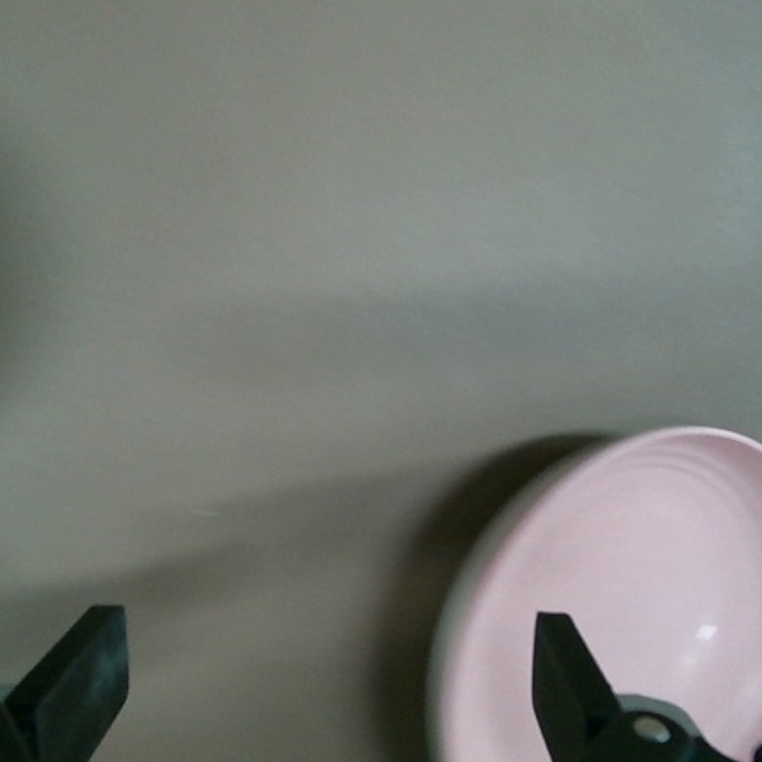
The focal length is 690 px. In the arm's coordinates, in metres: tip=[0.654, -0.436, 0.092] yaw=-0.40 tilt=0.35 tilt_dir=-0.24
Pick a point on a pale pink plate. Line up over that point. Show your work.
Pale pink plate: at (654, 613)
Going straight down, the gripper lands at: (258, 550)
Offset right in the image: about 0.174 m
Offset up in the image: about -0.045 m
Image right, in the arm's axes = (cos(yaw), sin(yaw)) = (cos(-0.40), sin(-0.40)) = (0.921, -0.389)
Image up, in the arm's axes = (-sin(yaw), cos(yaw)) = (0.389, 0.921)
Move = offset right * image right + offset up * image up = 0.174 * (0.921, -0.389) + (-0.045) * (0.389, 0.921) = (0.143, -0.109) m
Goal = tip + move = (0.654, -0.436) + (0.143, -0.109) = (0.797, -0.545) m
Length of the move = sqrt(0.143^2 + (-0.109)^2) = 0.180 m
Lined up to begin with (within 0.02 m)? 0.180 >= 0.02, so no
